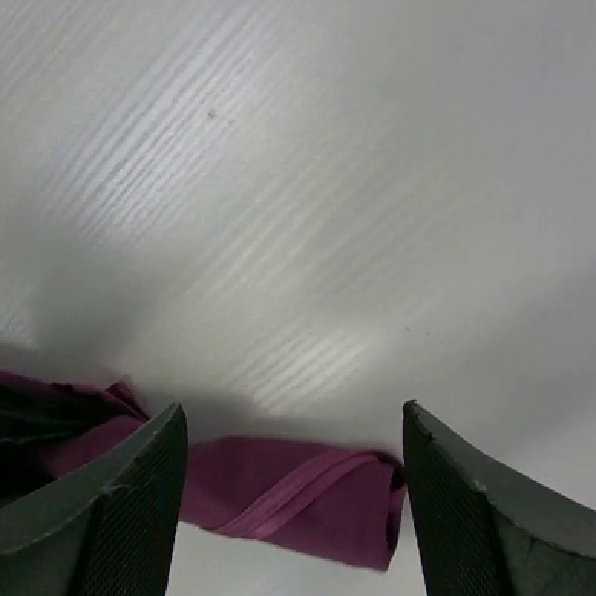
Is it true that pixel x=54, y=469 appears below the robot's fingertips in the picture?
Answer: Yes.
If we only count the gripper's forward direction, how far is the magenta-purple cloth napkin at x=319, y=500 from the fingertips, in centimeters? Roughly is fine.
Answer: 2 centimeters more.
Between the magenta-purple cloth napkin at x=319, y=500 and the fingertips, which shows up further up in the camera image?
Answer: The fingertips are further up in the camera image.
